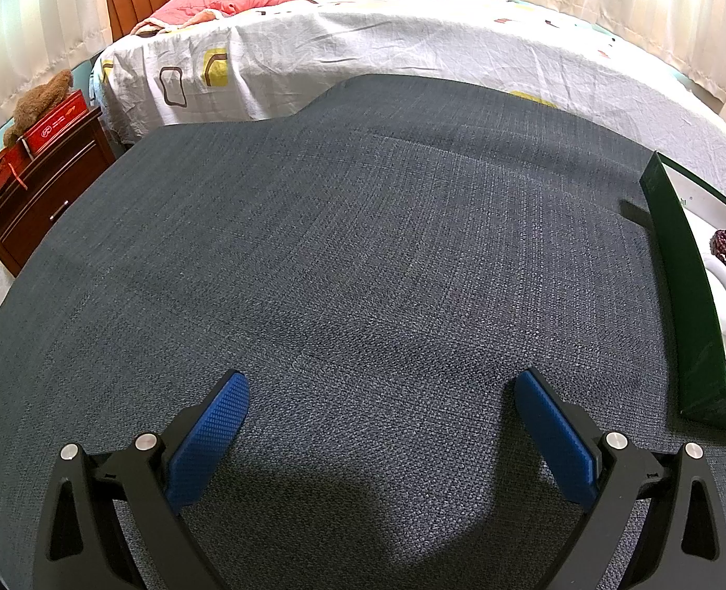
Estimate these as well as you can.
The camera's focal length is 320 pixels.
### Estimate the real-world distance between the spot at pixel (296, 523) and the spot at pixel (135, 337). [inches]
4 inches.

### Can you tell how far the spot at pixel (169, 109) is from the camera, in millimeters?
569 millimeters.

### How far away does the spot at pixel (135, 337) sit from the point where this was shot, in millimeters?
127 millimeters.

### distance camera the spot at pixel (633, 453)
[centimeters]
5 centimeters.

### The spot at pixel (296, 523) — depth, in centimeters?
9 centimeters.

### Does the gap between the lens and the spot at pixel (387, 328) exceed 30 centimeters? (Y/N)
N.

